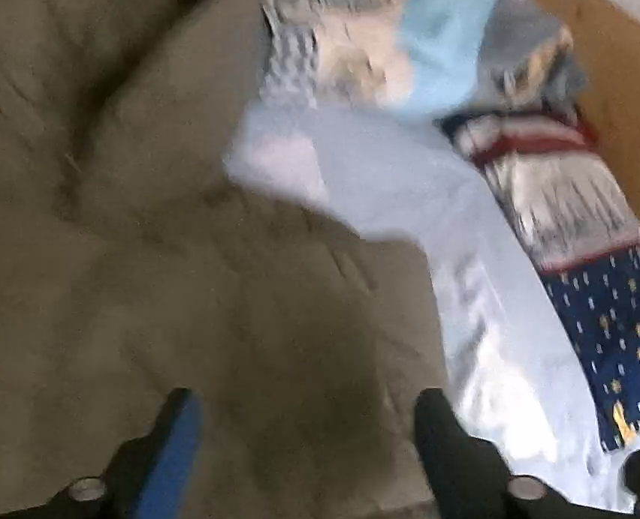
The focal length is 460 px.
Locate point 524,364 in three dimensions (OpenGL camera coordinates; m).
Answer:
(0.210, -0.105, -0.430)

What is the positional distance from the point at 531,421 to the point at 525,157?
0.467m

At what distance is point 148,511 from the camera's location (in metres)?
0.070

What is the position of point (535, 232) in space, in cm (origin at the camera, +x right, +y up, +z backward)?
(31.8, 4.2, -62.6)

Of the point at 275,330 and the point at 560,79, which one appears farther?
the point at 560,79

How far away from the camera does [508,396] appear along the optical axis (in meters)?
0.381

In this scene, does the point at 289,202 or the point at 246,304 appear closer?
the point at 246,304

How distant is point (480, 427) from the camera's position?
0.341m

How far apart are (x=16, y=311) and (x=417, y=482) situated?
0.231m

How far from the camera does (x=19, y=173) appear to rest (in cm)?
24.8

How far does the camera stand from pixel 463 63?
577 millimetres

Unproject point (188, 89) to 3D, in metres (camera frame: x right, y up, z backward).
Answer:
(-0.096, 0.126, -0.314)

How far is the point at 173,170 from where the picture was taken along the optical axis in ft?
1.017

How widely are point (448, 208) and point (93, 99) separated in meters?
0.432

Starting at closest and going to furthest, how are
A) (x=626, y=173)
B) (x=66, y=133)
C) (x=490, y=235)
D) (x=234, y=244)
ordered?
(x=234, y=244)
(x=66, y=133)
(x=490, y=235)
(x=626, y=173)

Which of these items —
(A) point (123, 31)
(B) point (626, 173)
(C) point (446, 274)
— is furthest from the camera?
(B) point (626, 173)

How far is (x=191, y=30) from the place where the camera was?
310mm

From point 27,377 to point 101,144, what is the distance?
0.579 feet

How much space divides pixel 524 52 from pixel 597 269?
33.1 centimetres

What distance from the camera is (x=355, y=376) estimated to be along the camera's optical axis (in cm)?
23.4

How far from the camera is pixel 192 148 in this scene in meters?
0.321

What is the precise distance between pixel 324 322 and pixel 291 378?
0.147 ft

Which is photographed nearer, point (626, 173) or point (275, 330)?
point (275, 330)
